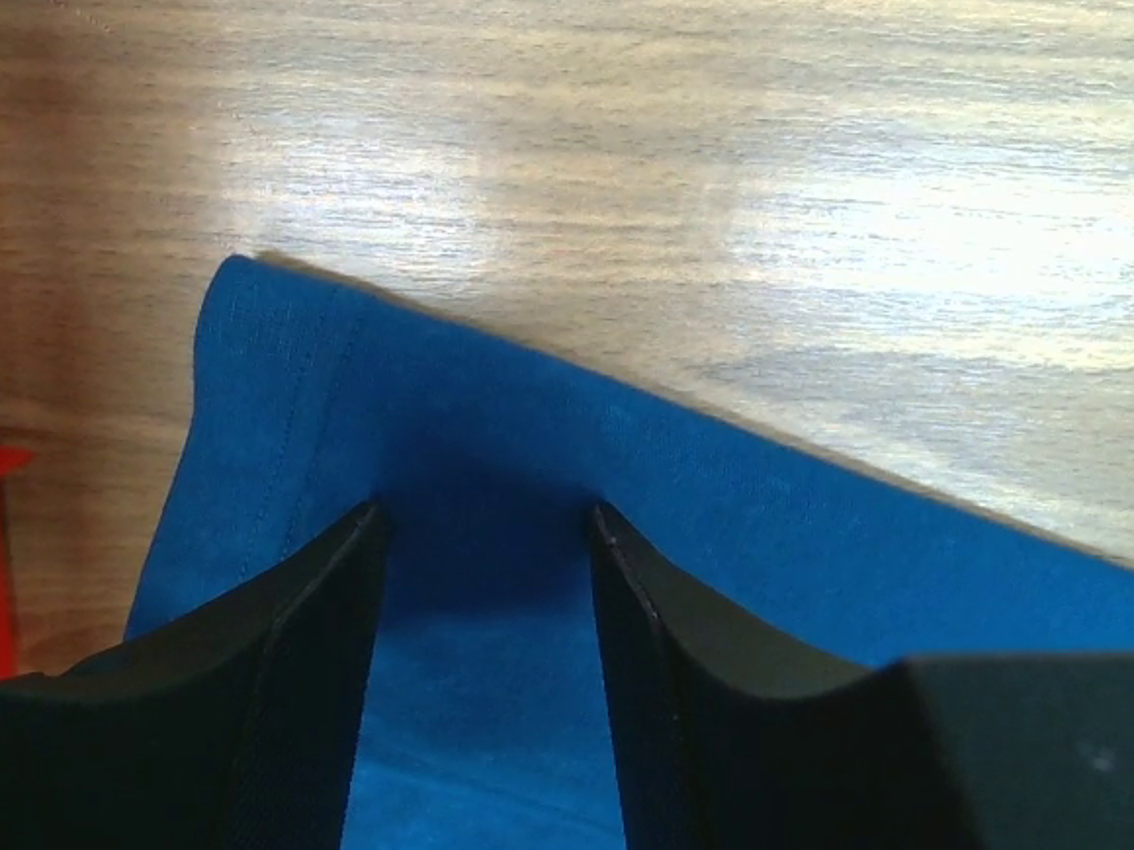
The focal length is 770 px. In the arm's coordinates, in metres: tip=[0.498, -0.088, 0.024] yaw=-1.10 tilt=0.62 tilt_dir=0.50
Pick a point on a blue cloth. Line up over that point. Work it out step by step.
Blue cloth: at (339, 395)
Where the gripper would land: (483, 514)
Offset right in the image ≈ -0.027 m
Offset up in the image ≈ 0.024 m
Image right, in the arm's axes = (cos(yaw), sin(yaw)) = (cos(-1.10), sin(-1.10)) = (0.454, -0.891)
Image up, in the arm's axes = (-sin(yaw), cos(yaw)) = (0.891, 0.454)
Move = offset right × image right + offset up × image up = -0.027 × (0.454, -0.891) + 0.024 × (0.891, 0.454) = (0.009, 0.035) m
Target = tip + move = (0.498, -0.088) + (0.009, 0.035) = (0.507, -0.053) m
Length of the move = √(0.009² + 0.035²) = 0.036 m
Lined up to begin with (within 0.02 m)? 0.036 ≥ 0.02, so no
